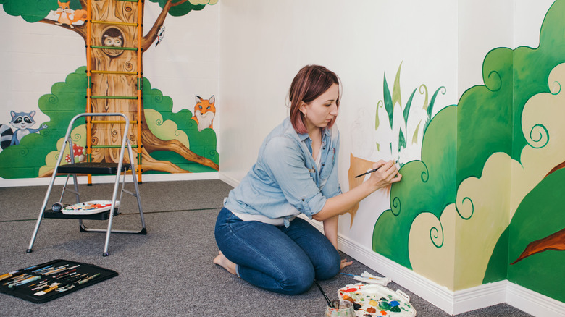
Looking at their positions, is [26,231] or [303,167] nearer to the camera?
[303,167]

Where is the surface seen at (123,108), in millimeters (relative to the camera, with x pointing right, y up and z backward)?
(-1835, 581, -4684)

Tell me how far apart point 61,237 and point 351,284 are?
1823 mm

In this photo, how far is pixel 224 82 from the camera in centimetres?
482

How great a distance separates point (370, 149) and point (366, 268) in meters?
0.59

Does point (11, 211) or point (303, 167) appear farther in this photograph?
point (11, 211)

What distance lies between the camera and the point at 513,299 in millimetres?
1596

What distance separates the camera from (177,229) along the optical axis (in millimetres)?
2740

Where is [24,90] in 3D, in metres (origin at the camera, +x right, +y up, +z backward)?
(-2.78, 0.73, -4.36)

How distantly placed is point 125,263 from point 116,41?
3.35 m

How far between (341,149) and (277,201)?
2.29 feet

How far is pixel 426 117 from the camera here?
5.41ft

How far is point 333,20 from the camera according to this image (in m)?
2.35

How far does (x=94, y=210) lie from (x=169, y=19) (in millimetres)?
3191

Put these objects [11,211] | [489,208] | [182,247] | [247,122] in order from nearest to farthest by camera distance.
[489,208]
[182,247]
[11,211]
[247,122]

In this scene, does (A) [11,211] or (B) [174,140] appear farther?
(B) [174,140]

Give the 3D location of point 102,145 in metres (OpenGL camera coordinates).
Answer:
(-2.06, 0.15, -4.65)

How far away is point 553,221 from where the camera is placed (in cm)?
144

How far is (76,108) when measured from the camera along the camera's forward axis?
453 cm

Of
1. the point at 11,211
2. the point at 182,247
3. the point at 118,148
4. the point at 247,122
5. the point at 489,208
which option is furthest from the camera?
the point at 118,148

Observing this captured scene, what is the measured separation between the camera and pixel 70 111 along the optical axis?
4.51 metres

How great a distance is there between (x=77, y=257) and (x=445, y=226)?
1833 mm

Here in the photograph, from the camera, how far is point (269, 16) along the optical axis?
3377 mm
